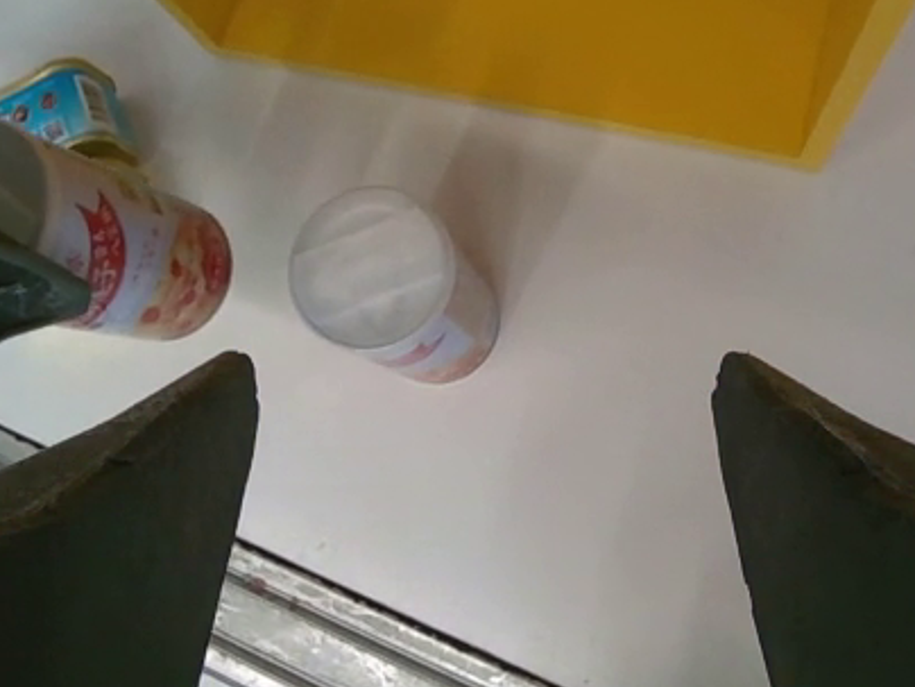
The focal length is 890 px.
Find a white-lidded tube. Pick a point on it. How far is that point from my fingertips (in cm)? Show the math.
Where the fingertips would meet: pixel (483, 367), depth ≈ 14.9 cm
White-lidded tube: pixel (383, 284), depth ≈ 33.7 cm
Forward = object depth - fingertip depth = 33.7 - 14.9 = 18.8 cm
Right of the fingertips ≈ -4.0 cm
Down from the fingertips ≈ -1.0 cm
Total distance = √(forward² + right² + down²) = √(18.8² + (-4.0)² + (-1.0)²) = 19.2 cm
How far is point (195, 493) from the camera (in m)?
0.116
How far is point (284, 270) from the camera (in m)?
0.476
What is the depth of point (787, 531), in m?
0.113
